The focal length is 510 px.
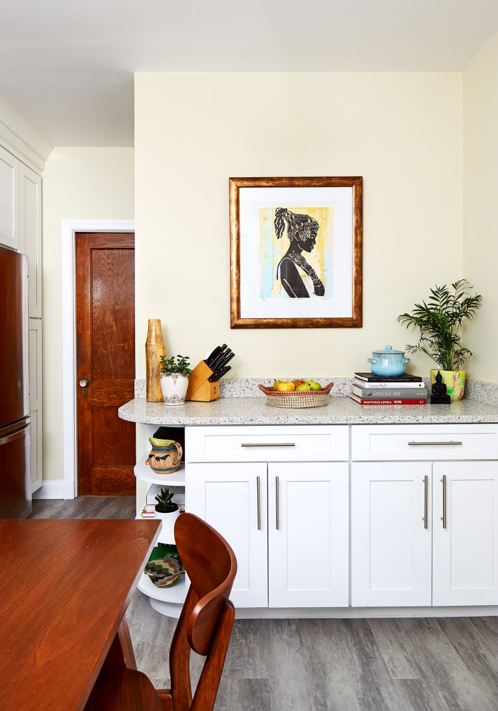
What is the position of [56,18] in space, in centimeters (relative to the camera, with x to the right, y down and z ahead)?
(-85, -149, 227)

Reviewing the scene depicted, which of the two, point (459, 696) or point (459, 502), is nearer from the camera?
point (459, 696)

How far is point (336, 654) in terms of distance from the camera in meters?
1.99

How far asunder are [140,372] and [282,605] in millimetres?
1353

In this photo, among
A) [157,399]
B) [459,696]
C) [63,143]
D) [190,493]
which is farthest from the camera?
[63,143]

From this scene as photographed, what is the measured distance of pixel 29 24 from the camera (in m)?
2.32

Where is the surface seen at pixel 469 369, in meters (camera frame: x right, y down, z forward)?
(1.17, 0.07, 2.71)

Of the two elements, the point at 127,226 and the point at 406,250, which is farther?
the point at 127,226

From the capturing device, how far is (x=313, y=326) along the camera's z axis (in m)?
2.76

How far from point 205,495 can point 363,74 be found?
231cm

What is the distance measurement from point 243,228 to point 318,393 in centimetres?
101

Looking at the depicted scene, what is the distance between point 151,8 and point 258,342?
1.61 meters

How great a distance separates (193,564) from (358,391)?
1631 mm

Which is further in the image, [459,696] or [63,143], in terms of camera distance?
[63,143]

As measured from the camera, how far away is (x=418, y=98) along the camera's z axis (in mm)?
2756

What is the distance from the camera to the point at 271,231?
108 inches

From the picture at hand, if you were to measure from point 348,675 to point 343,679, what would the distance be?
3 centimetres

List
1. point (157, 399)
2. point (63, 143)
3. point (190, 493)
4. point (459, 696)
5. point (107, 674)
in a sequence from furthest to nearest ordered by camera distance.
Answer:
point (63, 143)
point (157, 399)
point (190, 493)
point (459, 696)
point (107, 674)

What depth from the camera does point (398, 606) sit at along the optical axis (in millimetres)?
2188

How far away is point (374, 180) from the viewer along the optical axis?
2762 mm

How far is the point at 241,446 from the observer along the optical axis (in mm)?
2152

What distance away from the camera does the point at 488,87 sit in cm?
248

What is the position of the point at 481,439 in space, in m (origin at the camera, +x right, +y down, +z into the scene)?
(0.98, 0.35, 2.15)
